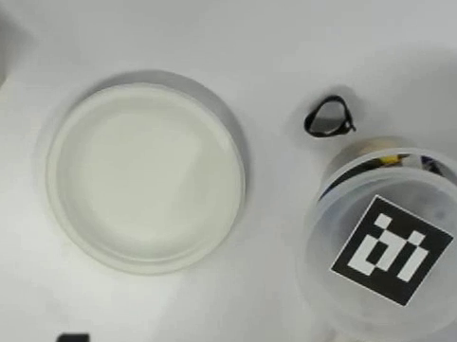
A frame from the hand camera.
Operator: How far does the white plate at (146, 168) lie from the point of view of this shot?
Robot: About 20.4 in from the camera.
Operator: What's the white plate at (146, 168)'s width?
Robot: About 5.7 in across.
